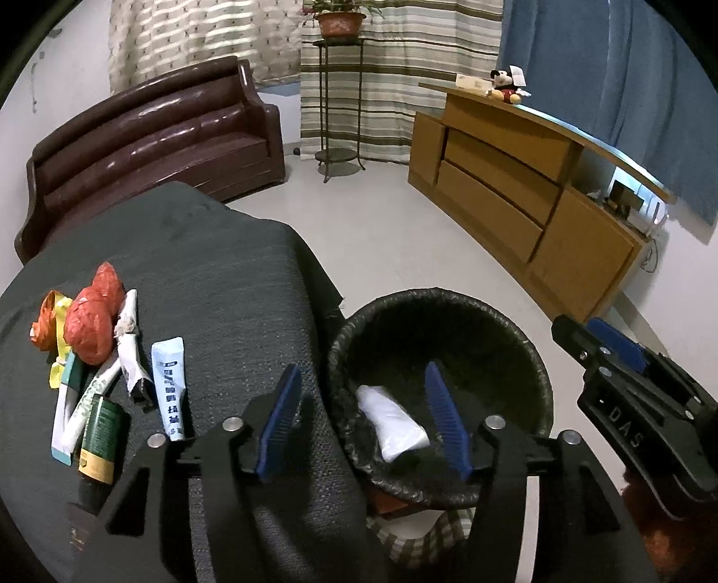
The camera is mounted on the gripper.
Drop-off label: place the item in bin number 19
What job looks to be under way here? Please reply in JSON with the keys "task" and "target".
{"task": "clearing small items off the table into the bin", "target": "round black bin"}

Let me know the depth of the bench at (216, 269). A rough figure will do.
It's 19 centimetres away.

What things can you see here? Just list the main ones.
Sofa, table, battery, packets and wrappers, black bin, wooden cabinet, plush toy, potted plant, curtains, gripper

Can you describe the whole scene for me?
A gripper with blue pads on its fingers is held over the edge of a table with a dark cloth, where a battery and several small packets and wrappers lie. Beside the table is a round black bin with a crumpled white item inside. Behind are a dark red-brown leather sofa, a wooden cabinet, striped curtains and a potted plant on a tall stand.

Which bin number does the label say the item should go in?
Bin number 19

